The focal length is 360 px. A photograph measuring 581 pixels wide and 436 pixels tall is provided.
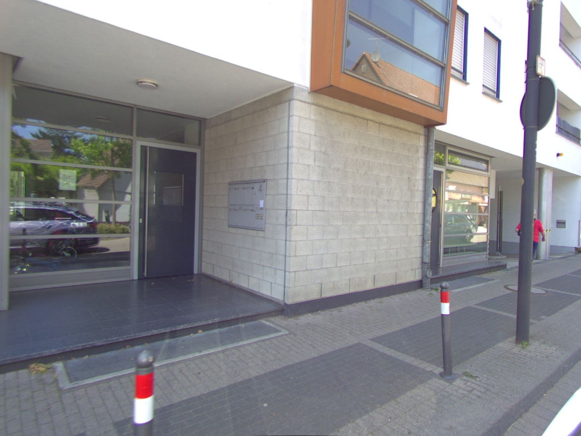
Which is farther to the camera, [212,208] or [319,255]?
[212,208]

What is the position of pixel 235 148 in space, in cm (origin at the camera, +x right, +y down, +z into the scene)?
(-91, -111, 594)

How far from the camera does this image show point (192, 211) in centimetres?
675

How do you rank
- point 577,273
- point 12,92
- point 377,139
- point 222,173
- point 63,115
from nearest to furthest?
1. point 12,92
2. point 377,139
3. point 222,173
4. point 63,115
5. point 577,273

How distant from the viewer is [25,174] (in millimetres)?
11138

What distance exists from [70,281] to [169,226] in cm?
168

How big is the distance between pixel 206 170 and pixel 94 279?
255cm

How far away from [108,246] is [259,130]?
3056 mm

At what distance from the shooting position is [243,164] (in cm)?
575

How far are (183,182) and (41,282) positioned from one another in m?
2.60

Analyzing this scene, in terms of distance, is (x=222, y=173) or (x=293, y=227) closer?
(x=293, y=227)

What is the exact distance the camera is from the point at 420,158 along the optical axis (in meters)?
6.60

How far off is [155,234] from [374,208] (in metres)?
3.77

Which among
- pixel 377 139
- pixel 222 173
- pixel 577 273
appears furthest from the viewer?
pixel 577 273

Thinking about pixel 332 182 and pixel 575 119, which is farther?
pixel 575 119

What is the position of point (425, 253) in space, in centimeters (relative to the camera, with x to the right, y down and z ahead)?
(253, 63, 672)

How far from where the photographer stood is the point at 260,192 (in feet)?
17.5

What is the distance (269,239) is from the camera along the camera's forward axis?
517cm

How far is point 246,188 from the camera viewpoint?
5.66 metres

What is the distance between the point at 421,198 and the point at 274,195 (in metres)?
3.11

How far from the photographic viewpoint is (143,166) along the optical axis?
6170 mm

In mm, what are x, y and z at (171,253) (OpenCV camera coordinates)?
(-2128, 609, 6509)

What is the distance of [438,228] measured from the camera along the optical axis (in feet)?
27.2
